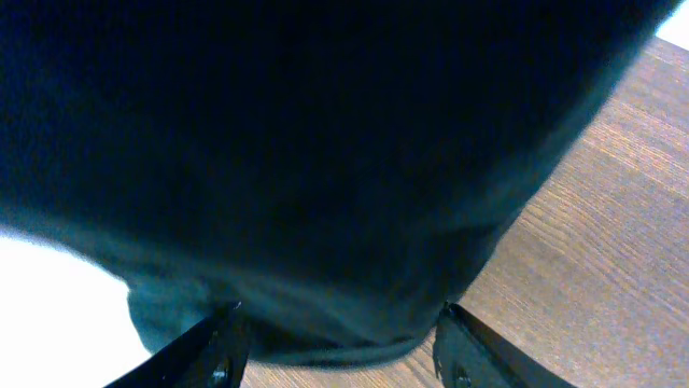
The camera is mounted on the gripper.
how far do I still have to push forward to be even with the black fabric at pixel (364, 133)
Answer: Around 10.9 centimeters to go.
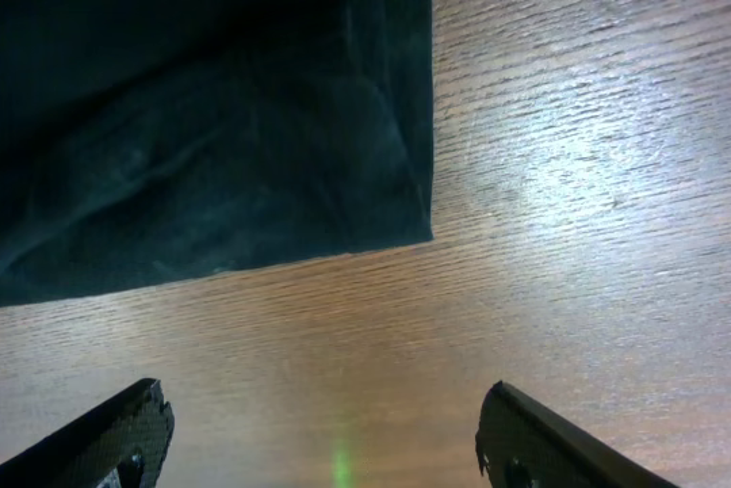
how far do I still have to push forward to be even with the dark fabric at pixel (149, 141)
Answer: Around 3.8 centimeters to go.
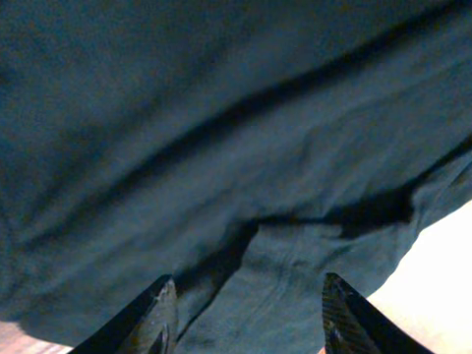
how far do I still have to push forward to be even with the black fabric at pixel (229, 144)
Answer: Around 7.6 centimeters to go.
